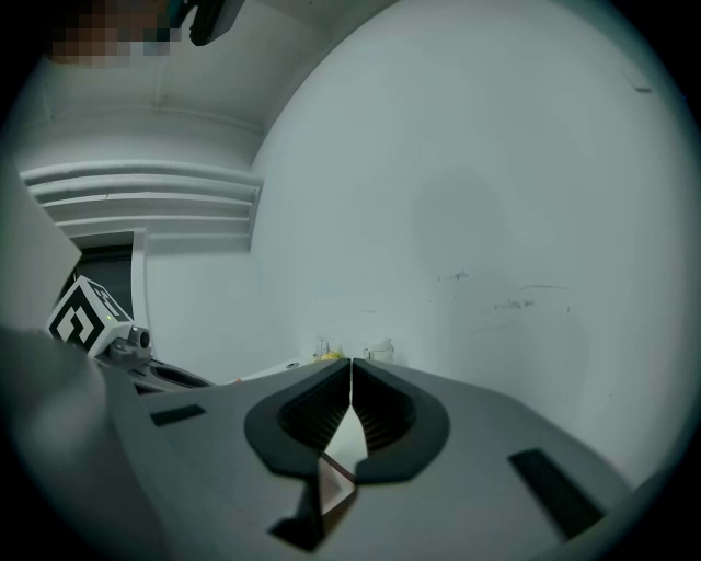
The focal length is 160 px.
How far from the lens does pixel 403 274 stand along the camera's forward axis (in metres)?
0.412

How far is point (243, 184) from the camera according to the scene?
945mm

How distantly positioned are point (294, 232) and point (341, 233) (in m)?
0.315

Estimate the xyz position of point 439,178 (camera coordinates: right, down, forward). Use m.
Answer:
(0.203, -0.233, 0.325)

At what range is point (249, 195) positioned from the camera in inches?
41.68

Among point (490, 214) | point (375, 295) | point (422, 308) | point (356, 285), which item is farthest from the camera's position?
point (356, 285)

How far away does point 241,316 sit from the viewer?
109.8cm

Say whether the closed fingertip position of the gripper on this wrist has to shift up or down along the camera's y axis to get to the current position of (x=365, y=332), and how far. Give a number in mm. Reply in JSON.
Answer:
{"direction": "down", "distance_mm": 119}

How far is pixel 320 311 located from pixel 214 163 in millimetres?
1529

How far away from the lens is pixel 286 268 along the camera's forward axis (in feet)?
2.656

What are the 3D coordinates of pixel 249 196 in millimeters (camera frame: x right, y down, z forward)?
(-788, -623, 1069)

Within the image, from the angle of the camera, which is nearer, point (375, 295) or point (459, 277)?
point (459, 277)

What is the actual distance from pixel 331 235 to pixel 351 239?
96mm

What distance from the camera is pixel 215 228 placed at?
3.464ft

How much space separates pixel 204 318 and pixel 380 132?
4.693 feet

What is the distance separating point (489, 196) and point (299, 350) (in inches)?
37.07

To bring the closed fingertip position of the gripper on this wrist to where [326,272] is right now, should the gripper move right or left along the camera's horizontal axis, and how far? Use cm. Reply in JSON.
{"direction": "left", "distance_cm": 8.7}

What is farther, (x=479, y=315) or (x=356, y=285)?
(x=356, y=285)

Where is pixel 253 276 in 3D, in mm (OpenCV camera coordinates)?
(-774, -13, 1184)

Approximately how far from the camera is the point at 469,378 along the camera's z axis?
1.000ft

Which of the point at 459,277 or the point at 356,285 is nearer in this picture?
the point at 459,277

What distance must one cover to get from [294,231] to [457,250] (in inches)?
26.52

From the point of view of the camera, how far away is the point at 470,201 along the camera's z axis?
0.948ft

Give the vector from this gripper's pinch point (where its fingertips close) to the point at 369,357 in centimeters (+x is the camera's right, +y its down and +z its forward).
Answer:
(4.4, 11.8, 22.9)

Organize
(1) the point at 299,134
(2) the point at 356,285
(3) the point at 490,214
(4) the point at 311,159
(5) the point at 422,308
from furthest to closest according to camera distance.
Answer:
(1) the point at 299,134
(4) the point at 311,159
(2) the point at 356,285
(5) the point at 422,308
(3) the point at 490,214

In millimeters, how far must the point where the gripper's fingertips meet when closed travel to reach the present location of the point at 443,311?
326

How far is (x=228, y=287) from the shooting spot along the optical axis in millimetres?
1073
